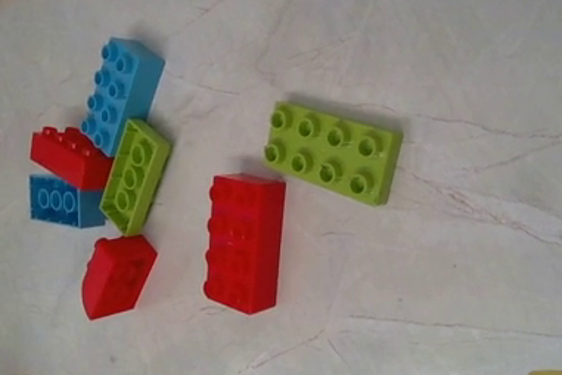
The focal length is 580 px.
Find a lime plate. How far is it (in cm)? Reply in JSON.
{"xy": [334, 151], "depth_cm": 25.2}
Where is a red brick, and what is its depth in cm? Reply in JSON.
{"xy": [245, 242], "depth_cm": 27.7}
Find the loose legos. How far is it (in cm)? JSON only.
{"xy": [126, 176], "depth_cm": 34.7}
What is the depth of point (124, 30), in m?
0.358
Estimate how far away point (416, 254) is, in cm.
24.0
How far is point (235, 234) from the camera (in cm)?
28.0
